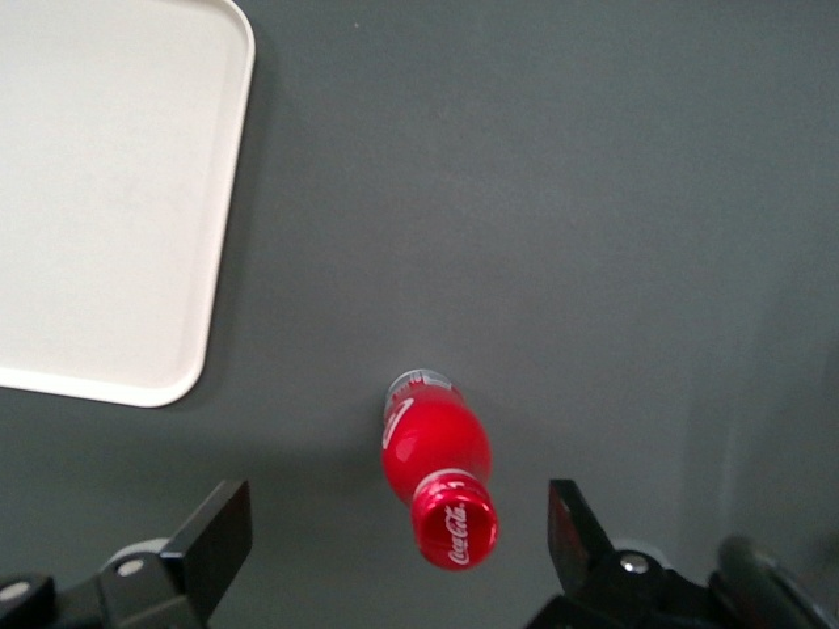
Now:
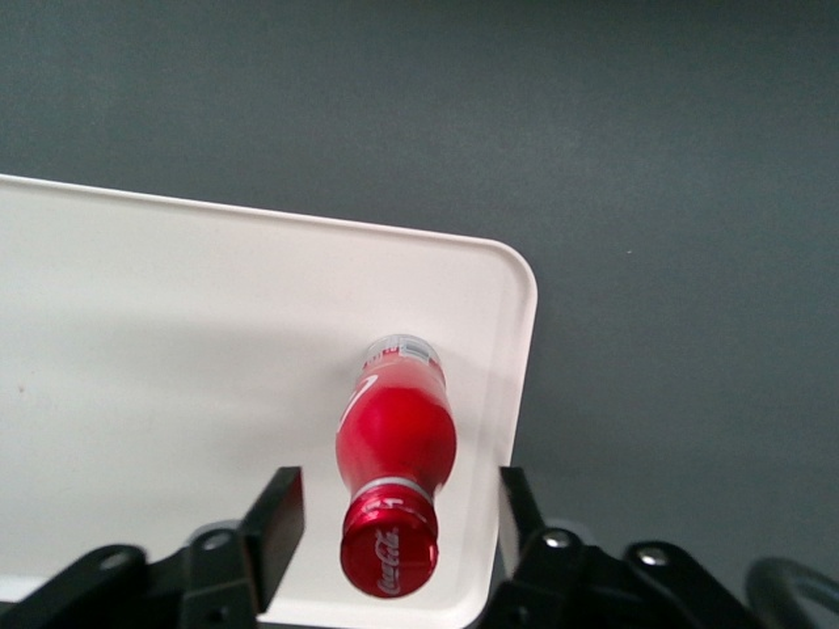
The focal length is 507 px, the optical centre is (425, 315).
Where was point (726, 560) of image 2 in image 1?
[465, 349]
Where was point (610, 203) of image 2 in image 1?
out of view
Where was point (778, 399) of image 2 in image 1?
[507, 181]
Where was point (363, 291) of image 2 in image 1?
[89, 39]
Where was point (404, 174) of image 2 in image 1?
out of view
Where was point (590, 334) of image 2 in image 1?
[314, 100]
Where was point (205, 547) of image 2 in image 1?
on the gripper
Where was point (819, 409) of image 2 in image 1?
[550, 195]
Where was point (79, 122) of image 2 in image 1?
out of view
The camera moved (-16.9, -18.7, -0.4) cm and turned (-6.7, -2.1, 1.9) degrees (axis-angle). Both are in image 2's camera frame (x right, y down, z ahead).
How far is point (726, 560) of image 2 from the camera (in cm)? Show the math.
Same point in image 1: (465, 349)
Lens distortion: small
Corrected for the turn = (465, 349) rotated by (6.7, 2.1, -1.9) degrees = (484, 288)
Parallax in y = 288 - 560 = -272 px
Pixels from centre = 288 - 315 = -27 px
Depth = (focal length · move down - pixels from centre · move ahead) / parallax = (507 · (-18.7) - (-27) · (-0.4)) / (-272) = (-9480.9 - 10.8) / (-272) = -9491.7 / (-272) = 34.9 cm
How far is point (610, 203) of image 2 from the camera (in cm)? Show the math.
Same point in image 1: out of view, so can't triangulate
Depth ≈ 30.3 cm
